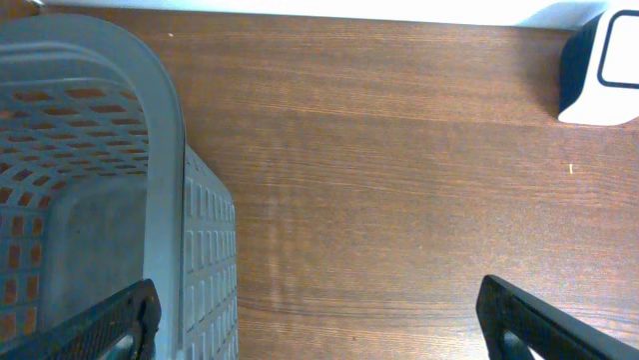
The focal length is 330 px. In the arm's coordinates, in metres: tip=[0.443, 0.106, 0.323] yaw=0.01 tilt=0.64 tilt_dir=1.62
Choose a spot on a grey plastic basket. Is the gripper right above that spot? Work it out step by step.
Grey plastic basket: pixel (118, 210)
Where the gripper would land: (325, 254)
Offset right in the image ≈ -0.276 m
Offset up in the image ≈ 0.052 m
Image right, in the arm's axes = (cos(yaw), sin(yaw)) = (cos(0.01), sin(0.01)) = (1.000, 0.010)
Image up, in the arm's axes = (-sin(yaw), cos(yaw)) = (-0.010, 1.000)
Move = offset right × image right + offset up × image up = -0.276 × (1.000, 0.010) + 0.052 × (-0.010, 1.000) = (-0.277, 0.049) m
Goal = tip + move = (0.443, 0.106) + (-0.277, 0.049) = (0.166, 0.155) m
Distance to move = √((-0.277)² + 0.049²) = 0.281 m
Lined up (within 0.02 m)? 0.281 ≥ 0.02, so no
